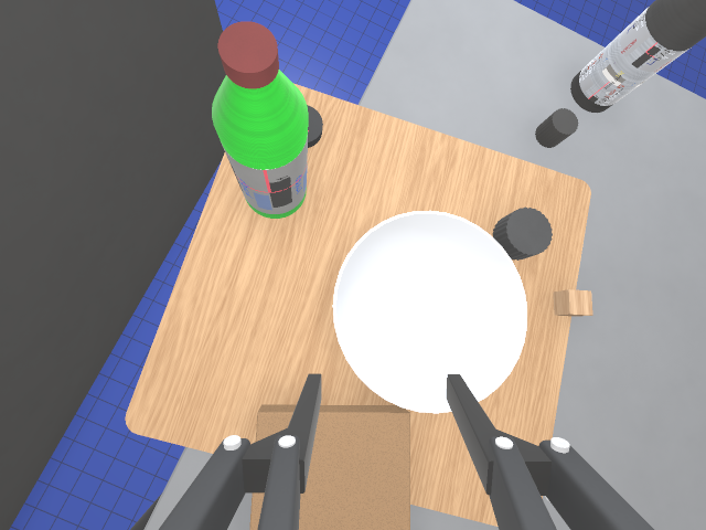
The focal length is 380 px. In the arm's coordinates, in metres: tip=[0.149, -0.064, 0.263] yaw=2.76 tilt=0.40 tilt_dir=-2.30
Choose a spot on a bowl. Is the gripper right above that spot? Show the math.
Bowl: at (429, 309)
Where the gripper would land: (335, 353)
Gap right in the image ≈ 0.094 m
Gap up in the image ≈ 0.044 m
Image right, in the arm's axes = (cos(yaw), sin(yaw)) = (cos(2.76), sin(2.76)) = (-0.928, 0.372)
Image up, in the arm's axes = (-sin(yaw), cos(yaw)) = (-0.372, -0.928)
Move = gap right * image right + gap up * image up = 0.094 * (-0.928, 0.372) + 0.044 * (-0.372, -0.928) = (-0.104, -0.006) m
New position = tip + move = (0.149, -0.064) + (-0.104, -0.006) = (0.045, -0.070) m
Distance to move = sqrt((-0.104)^2 + (-0.006)^2) = 0.104 m
Lined up (within 0.02 m)? 0.104 >= 0.02, so no
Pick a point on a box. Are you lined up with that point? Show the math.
Box: at (350, 467)
Where the gripper would land: (335, 353)
Gap right in the image ≈ 0.011 m
Gap up in the image ≈ -0.092 m
Image right, in the arm's axes = (cos(yaw), sin(yaw)) = (cos(2.76), sin(2.76)) = (-0.928, 0.372)
Image up, in the arm's axes = (-sin(yaw), cos(yaw)) = (-0.372, -0.928)
Move = gap right * image right + gap up * image up = 0.011 * (-0.928, 0.372) + (-0.092) * (-0.372, -0.928) = (0.024, 0.089) m
New position = tip + move = (0.149, -0.064) + (0.024, 0.089) = (0.173, 0.025) m
Distance to move = sqrt(0.024^2 + 0.089^2) = 0.092 m
Lined up (within 0.02 m)? 0.092 >= 0.02, so no
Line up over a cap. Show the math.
Cap: at (523, 233)
Where the gripper would land: (335, 353)
Gap right in the image ≈ 0.186 m
Gap up in the image ≈ 0.121 m
Image right, in the arm's axes = (cos(yaw), sin(yaw)) = (cos(2.76), sin(2.76)) = (-0.928, 0.372)
Image up, in the arm's axes = (-sin(yaw), cos(yaw)) = (-0.372, -0.928)
Move = gap right * image right + gap up * image up = 0.186 * (-0.928, 0.372) + 0.121 * (-0.372, -0.928) = (-0.218, -0.043) m
New position = tip + move = (0.149, -0.064) + (-0.218, -0.043) = (-0.069, -0.107) m
Distance to move = sqrt((-0.218)^2 + (-0.043)^2) = 0.222 m
Lined up to begin with (within 0.02 m)? 0.222 >= 0.02, so no
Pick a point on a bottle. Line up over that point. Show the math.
Bottle: at (261, 122)
Where the gripper would land: (335, 353)
Gap right in the image ≈ -0.060 m
Gap up in the image ≈ 0.145 m
Image right, in the arm's axes = (cos(yaw), sin(yaw)) = (cos(2.76), sin(2.76)) = (-0.928, 0.372)
Image up, in the arm's axes = (-sin(yaw), cos(yaw)) = (-0.372, -0.928)
Move = gap right * image right + gap up * image up = -0.060 * (-0.928, 0.372) + 0.145 * (-0.372, -0.928) = (0.002, -0.157) m
New position = tip + move = (0.149, -0.064) + (0.002, -0.157) = (0.151, -0.221) m
Distance to move = sqrt(0.002^2 + (-0.157)^2) = 0.157 m
Lined up to begin with (within 0.02 m)? 0.157 >= 0.02, so no
